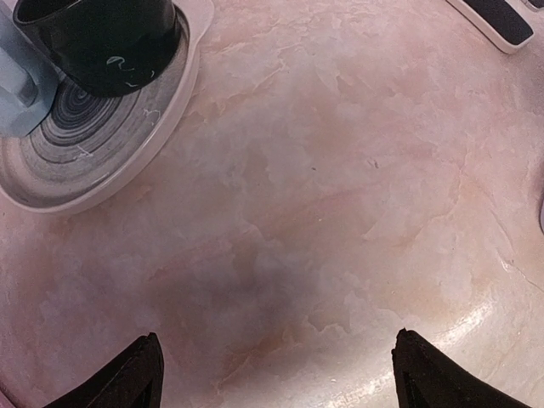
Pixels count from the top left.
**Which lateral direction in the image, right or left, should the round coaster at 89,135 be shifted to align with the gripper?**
right

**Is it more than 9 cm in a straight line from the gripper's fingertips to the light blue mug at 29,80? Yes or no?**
yes

